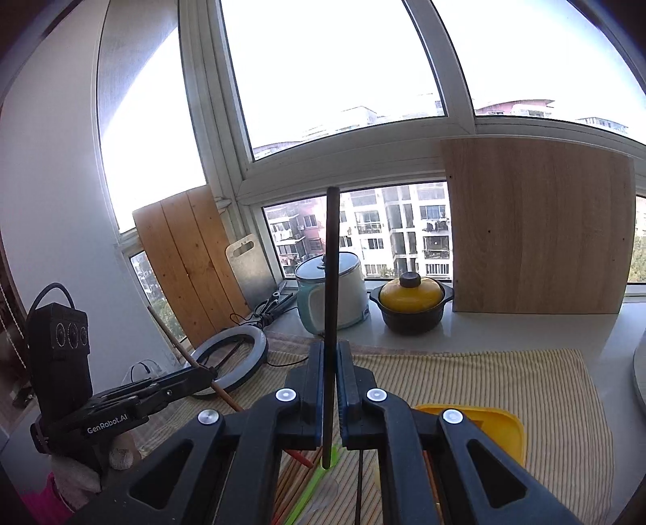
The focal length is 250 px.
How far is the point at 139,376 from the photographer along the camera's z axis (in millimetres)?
461

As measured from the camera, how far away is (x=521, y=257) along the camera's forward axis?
1.423 feet

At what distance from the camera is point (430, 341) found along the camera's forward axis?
0.510 m

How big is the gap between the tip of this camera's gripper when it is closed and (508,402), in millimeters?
393

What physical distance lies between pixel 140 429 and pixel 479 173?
38.10 inches

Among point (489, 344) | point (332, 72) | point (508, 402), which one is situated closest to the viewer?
point (508, 402)

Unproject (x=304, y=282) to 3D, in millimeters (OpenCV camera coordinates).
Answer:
(-48, 3, 588)

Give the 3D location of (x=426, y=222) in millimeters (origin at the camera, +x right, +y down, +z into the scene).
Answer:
(274, -158, 620)

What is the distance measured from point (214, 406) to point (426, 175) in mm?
711

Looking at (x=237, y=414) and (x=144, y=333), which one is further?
(x=144, y=333)

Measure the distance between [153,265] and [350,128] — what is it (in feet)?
2.031

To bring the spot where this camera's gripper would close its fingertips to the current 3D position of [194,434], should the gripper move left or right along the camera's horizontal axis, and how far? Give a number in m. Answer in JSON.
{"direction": "left", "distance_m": 0.041}

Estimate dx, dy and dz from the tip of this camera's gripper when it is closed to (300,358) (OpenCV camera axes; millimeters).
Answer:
(-55, 139, 418)

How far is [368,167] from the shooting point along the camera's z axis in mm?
557

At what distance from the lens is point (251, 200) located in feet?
2.527

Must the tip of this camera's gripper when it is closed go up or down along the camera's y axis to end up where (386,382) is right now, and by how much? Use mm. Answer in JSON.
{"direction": "down", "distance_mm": 156}

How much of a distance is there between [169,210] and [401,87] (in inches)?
26.62

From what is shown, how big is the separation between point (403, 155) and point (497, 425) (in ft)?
1.798

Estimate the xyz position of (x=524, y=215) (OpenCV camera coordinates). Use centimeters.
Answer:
(43.2, -14.2, 39.5)

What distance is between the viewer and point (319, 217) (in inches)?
30.12

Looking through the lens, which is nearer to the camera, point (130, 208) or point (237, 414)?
point (237, 414)

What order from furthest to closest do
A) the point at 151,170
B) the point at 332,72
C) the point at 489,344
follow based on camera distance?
the point at 151,170, the point at 332,72, the point at 489,344

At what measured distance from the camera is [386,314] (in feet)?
1.800

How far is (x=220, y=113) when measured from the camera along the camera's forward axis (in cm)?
63.9

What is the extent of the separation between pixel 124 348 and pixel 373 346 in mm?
613

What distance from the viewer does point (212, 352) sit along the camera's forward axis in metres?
0.643

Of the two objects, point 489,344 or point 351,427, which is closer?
point 351,427
